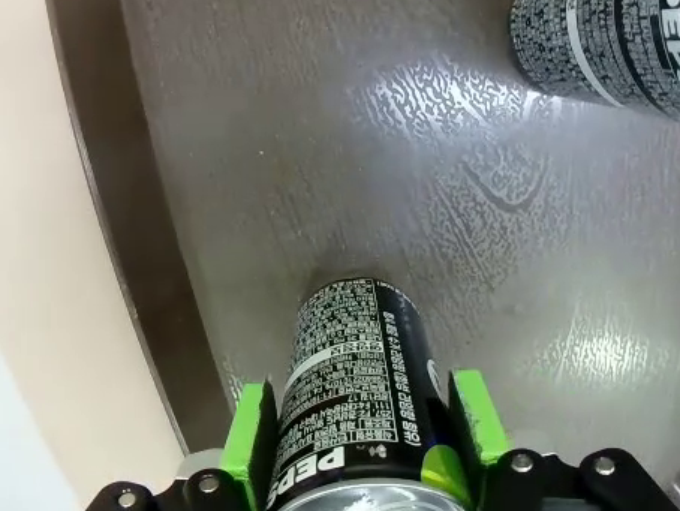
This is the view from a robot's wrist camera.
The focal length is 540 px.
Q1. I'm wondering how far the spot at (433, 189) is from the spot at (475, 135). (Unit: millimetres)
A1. Approx. 26 millimetres

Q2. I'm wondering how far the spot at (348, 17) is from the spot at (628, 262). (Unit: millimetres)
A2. Approx. 159 millimetres

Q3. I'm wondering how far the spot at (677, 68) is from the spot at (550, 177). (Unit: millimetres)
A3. Approx. 118 millimetres

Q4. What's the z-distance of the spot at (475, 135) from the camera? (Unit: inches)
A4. Approx. 7.8 inches

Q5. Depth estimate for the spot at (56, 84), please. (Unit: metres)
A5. Approx. 0.184 metres

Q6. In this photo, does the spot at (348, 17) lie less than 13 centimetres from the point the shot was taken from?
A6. No

